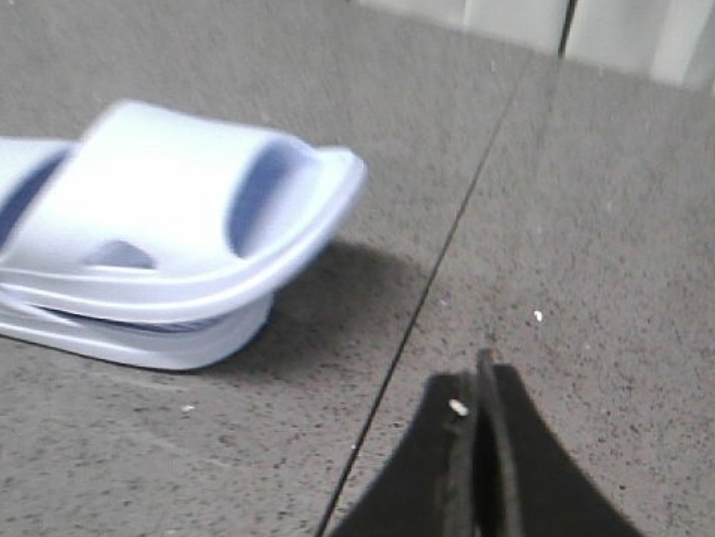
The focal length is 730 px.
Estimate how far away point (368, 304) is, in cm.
40.0
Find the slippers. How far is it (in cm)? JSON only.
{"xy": [168, 237], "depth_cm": 30.6}
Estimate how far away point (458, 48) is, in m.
0.633
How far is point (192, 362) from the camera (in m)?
0.348
